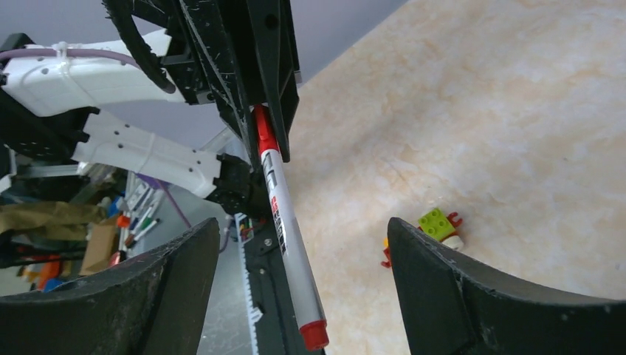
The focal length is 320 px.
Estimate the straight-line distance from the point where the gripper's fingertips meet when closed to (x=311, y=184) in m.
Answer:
0.461

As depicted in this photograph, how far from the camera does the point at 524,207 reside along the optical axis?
390mm

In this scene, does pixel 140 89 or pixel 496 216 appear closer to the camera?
pixel 140 89

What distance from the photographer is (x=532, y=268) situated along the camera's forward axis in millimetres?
360

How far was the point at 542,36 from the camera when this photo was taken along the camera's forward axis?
462 mm

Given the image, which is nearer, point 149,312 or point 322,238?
point 149,312

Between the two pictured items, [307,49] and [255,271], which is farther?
[307,49]

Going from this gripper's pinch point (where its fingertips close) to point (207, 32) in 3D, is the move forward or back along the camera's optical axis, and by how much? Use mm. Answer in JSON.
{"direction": "forward", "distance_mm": 31}

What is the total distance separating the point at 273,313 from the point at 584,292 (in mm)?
419

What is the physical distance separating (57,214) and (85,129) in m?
2.813

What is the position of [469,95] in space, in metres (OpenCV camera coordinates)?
(0.242, -0.132, 0.494)

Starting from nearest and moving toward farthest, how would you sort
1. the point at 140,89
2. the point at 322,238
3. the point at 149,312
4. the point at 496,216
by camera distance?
1. the point at 149,312
2. the point at 140,89
3. the point at 496,216
4. the point at 322,238

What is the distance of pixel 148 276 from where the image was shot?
0.078 metres

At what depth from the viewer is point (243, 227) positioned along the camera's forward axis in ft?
2.178

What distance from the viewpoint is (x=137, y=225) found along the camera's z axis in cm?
90.4

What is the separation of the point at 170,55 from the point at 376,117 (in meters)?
0.377

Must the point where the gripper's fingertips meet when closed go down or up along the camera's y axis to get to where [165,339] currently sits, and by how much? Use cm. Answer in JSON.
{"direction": "down", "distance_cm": 2.4}

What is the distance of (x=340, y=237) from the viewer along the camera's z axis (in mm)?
525

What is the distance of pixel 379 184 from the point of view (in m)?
0.523

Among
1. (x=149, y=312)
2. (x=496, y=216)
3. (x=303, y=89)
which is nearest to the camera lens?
(x=149, y=312)

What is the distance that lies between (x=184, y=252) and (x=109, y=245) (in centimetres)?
244.4

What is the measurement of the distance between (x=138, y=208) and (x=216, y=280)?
1.499 ft

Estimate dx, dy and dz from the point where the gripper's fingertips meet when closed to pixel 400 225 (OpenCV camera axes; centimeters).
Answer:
(3.8, -0.3, -2.5)

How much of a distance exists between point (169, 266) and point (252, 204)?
513 millimetres

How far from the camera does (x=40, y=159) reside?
405 millimetres

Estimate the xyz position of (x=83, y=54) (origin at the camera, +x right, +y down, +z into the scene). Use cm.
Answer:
(-23.9, -13.0, 32.8)

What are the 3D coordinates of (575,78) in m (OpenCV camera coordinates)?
(0.345, -0.132, 0.414)
